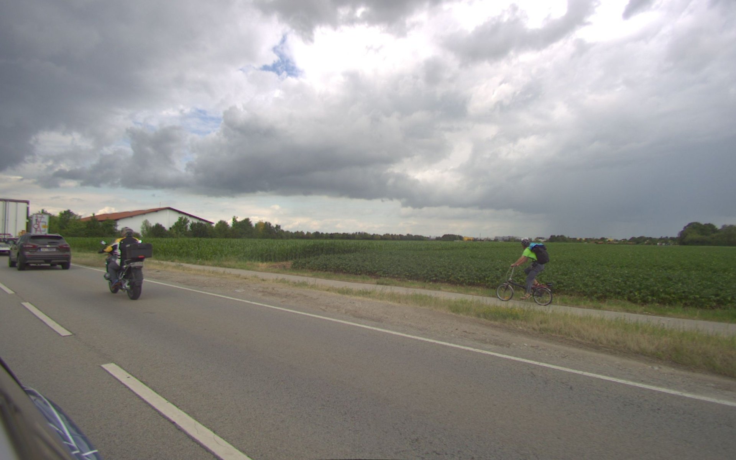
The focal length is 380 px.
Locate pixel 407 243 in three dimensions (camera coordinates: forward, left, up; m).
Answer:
(43.45, -5.17, -1.66)

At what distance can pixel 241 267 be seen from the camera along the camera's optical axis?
22.3 m

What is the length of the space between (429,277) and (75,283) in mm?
12011

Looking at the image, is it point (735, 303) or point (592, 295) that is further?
point (592, 295)

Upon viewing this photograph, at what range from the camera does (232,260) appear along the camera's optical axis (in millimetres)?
24749

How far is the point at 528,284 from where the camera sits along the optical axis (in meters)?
10.6

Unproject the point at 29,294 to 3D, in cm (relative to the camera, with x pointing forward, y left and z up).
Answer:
(965, 839, -161)

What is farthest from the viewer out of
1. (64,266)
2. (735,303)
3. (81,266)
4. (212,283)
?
(81,266)

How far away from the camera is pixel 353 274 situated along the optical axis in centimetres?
1744

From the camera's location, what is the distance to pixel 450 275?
14.6m

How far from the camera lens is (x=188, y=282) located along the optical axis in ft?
43.6

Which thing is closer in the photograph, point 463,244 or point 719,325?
point 719,325

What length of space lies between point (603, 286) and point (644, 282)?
1.05 m

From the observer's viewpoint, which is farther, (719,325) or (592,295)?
(592,295)

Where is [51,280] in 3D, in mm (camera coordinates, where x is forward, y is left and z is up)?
(12879, 10478, -1705)

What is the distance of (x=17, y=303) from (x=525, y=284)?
12.1 m

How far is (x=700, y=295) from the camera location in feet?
31.5

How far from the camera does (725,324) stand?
808cm

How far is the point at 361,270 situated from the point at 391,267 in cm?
142

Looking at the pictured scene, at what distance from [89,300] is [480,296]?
1049 centimetres

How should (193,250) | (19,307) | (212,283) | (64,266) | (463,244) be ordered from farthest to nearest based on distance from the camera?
(463,244), (193,250), (64,266), (212,283), (19,307)

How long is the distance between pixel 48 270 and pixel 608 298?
2219 centimetres

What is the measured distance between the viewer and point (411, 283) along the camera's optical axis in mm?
14549
